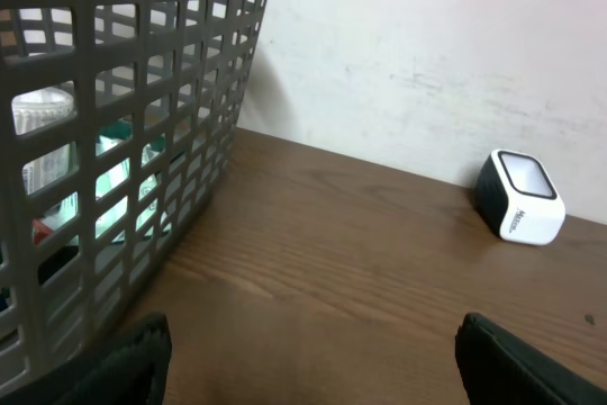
How much farther forward along the gripper's axis is the basket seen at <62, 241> than the fingertips in cm? Number only.
Answer: 5.4
In the photo, does the basket appear to the left of the hand? True or false?
Answer: true
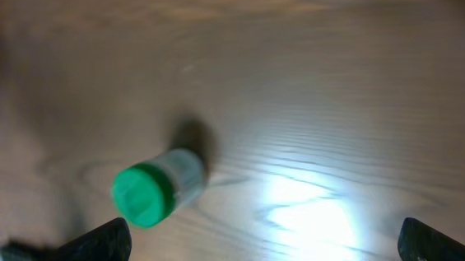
How much farther forward along the gripper's axis is the bottle than the fingertips in cm? Number only.
Answer: 15.2
In the photo, does the bottle appear to the left of the hand? True or false?
Answer: true
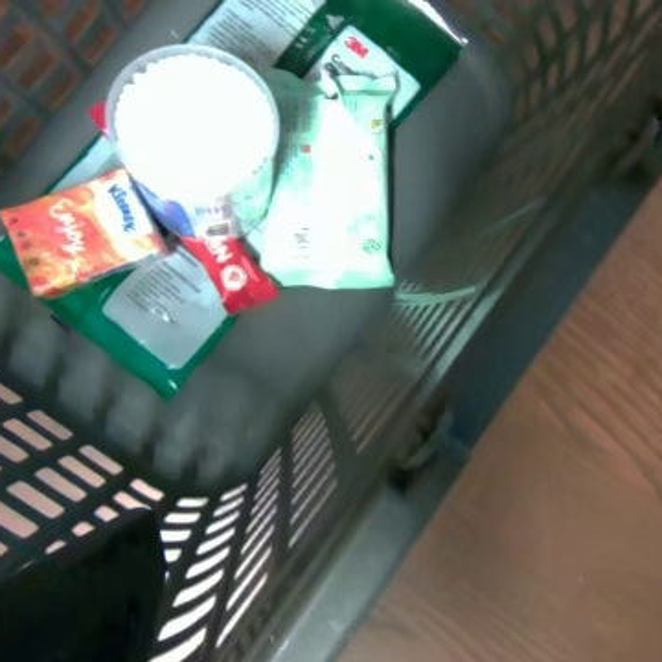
How much farther forward along the gripper's axis is the packet seen at <81, 232> than the fingertips in cm? Number only.
Answer: 25.4
In the photo, does the packet seen at <81, 232> appear to the left of the hand? True or false?
Answer: true
